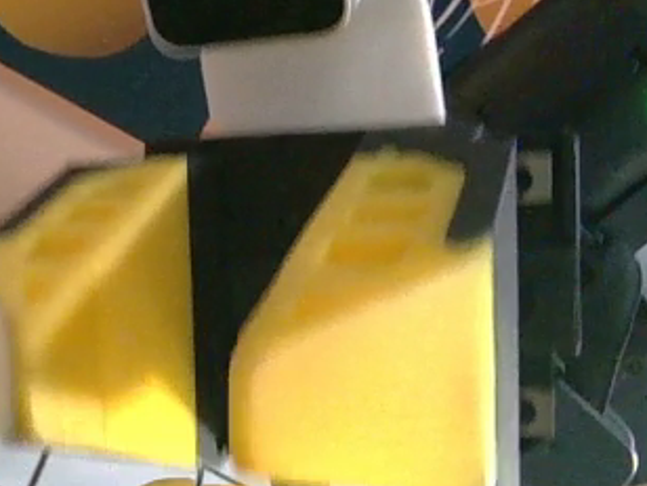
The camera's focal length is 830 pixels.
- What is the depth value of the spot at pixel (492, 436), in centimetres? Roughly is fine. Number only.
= 11
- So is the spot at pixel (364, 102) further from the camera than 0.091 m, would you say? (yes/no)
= yes
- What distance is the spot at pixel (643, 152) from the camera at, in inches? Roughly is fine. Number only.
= 9
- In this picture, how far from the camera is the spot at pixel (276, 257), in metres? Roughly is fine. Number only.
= 0.17
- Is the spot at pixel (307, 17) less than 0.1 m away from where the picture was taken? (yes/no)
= no
